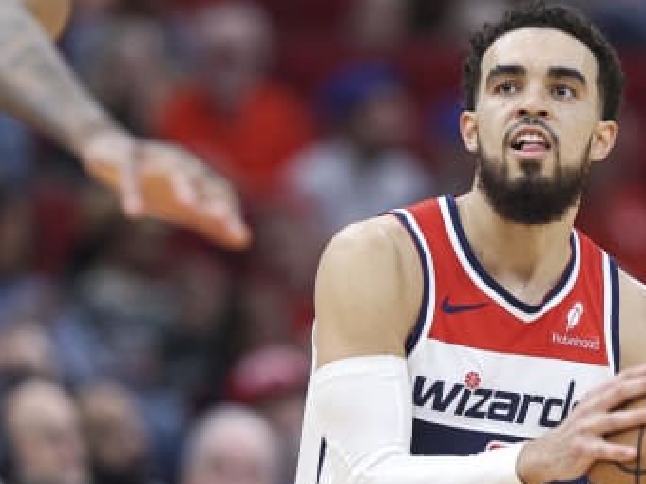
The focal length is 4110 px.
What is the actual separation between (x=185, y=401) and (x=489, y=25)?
391 inches

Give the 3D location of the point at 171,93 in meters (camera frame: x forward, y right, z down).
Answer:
(21.73, -0.80, -0.78)

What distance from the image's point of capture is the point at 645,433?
7.91 meters

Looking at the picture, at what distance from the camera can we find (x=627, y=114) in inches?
1049

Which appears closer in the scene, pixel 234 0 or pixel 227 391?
pixel 227 391

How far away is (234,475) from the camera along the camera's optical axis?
16.2m

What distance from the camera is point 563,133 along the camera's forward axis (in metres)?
8.79

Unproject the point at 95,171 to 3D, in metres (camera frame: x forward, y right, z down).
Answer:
(6.74, -0.37, -0.12)

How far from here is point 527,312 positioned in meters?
8.95

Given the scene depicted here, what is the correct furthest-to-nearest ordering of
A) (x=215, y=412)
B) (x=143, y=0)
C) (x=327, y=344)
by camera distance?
(x=143, y=0), (x=215, y=412), (x=327, y=344)

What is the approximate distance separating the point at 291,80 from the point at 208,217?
1837cm

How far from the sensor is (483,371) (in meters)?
8.78

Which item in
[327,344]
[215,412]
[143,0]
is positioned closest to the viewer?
[327,344]

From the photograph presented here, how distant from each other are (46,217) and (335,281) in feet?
40.2

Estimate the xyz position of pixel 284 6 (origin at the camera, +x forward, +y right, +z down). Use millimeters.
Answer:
(26343, -250, -1510)

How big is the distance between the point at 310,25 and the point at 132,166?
1991 centimetres

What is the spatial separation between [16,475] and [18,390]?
1.82ft

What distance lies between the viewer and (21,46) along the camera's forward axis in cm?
713

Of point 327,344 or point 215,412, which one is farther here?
point 215,412

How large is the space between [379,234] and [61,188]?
12419mm

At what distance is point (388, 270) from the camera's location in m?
8.77

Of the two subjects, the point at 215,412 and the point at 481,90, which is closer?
the point at 481,90

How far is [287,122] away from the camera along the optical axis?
2282 centimetres
